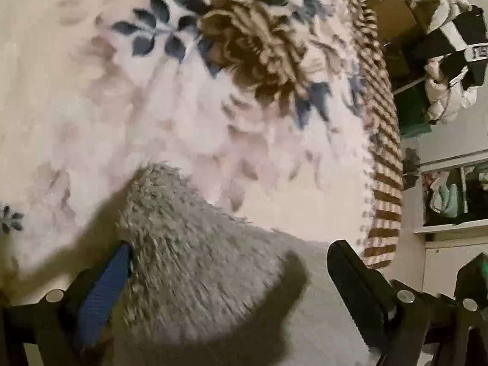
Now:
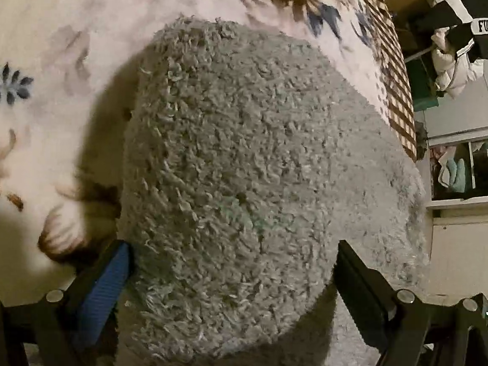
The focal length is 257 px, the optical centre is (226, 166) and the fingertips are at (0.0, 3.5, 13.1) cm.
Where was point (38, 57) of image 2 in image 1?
[24, 194]
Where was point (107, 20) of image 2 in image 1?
[84, 155]
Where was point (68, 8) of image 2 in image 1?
[44, 141]
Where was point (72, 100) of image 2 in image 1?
[62, 236]
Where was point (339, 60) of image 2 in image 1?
[324, 149]
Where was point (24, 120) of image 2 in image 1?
[22, 249]
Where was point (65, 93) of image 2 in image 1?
[55, 230]
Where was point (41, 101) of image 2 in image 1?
[35, 235]
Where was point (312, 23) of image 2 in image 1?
[299, 113]
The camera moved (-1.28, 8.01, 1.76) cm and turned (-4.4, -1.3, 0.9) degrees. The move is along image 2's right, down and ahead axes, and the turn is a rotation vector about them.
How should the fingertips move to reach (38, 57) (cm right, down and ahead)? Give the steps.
Same point in image 1: (24, 194)
Lens distortion: too large to triangulate
Estimated depth ≈ 11.8 cm
Right of the camera ≈ -11.8 cm
Down from the camera ≈ -6.8 cm
Offset = (right, down, depth) - fingertips = (-11.8, -6.8, 11.8) - (0.0, 3.5, 13.1) = (-11.8, -10.3, -1.3) cm
Between the fingers? no
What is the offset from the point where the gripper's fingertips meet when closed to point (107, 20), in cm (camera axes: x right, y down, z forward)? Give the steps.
Same point in image 1: (84, 155)
Lens distortion: too large to triangulate
Estimated depth ≈ 13.9 cm
Right of the camera ≈ -8.1 cm
Down from the camera ≈ -9.8 cm
Offset = (right, down, depth) - fingertips = (-8.1, -9.8, 13.9) - (0.0, 3.5, 13.1) = (-8.1, -13.3, 0.8) cm
Between the fingers? no
